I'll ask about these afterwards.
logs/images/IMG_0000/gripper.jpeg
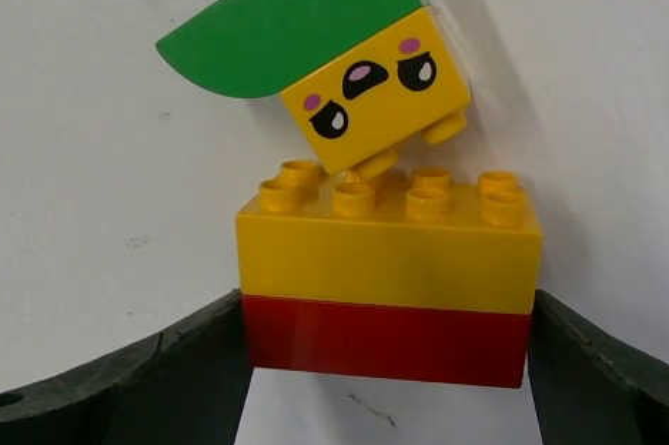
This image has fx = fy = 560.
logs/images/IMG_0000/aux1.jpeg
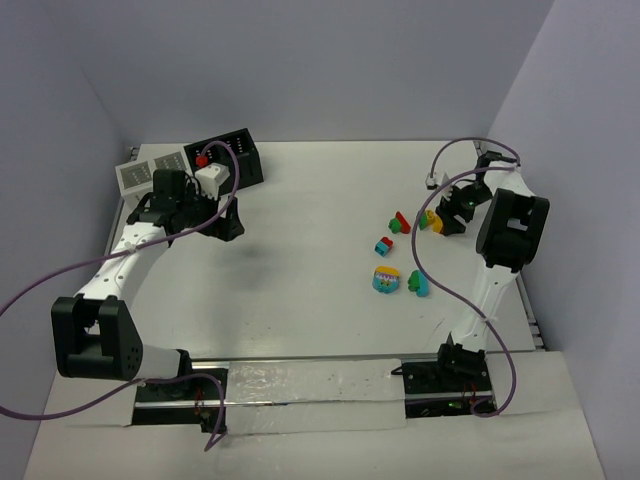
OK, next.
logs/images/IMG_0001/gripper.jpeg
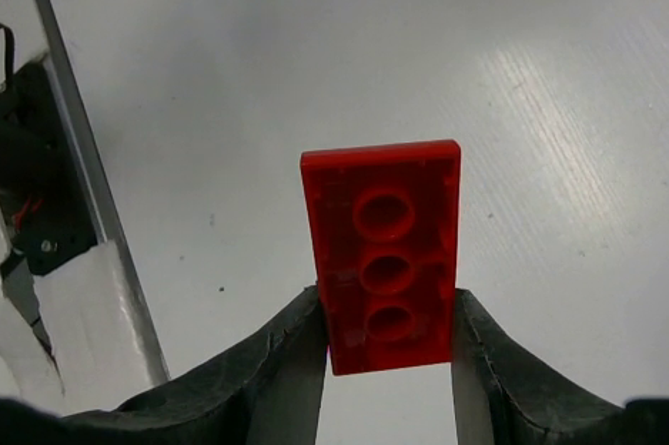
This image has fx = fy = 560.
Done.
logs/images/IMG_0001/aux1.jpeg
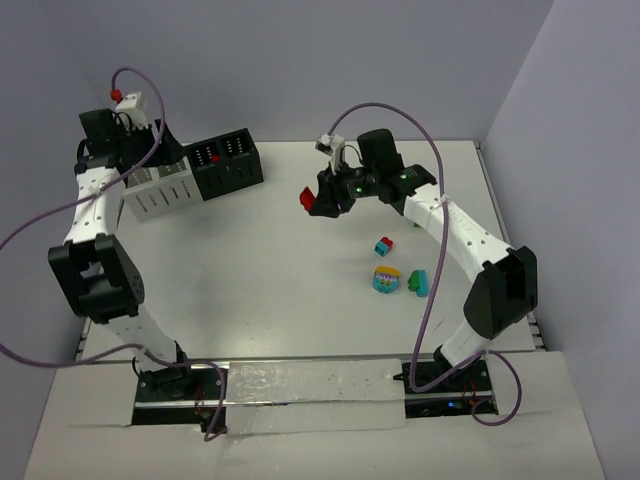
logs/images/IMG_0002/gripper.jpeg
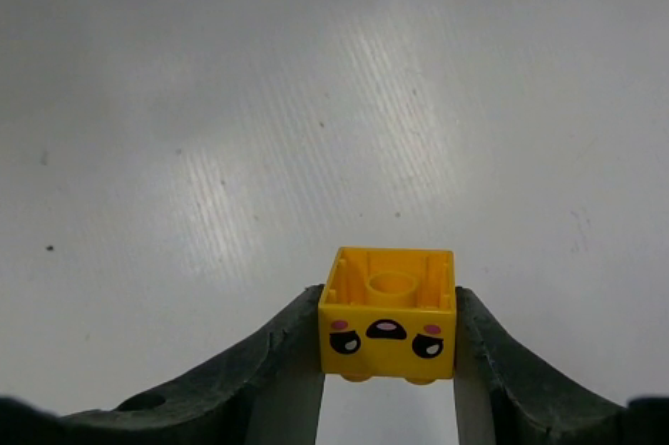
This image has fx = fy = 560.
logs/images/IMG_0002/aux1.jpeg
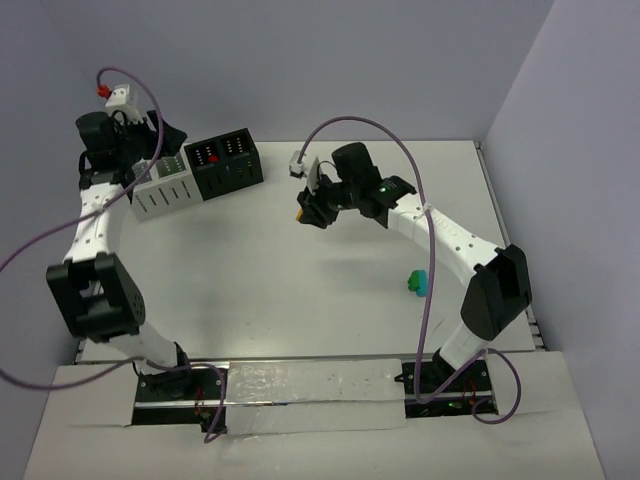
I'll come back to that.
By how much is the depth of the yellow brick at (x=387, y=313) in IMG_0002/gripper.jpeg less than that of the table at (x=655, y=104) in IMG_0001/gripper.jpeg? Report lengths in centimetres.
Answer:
22.4
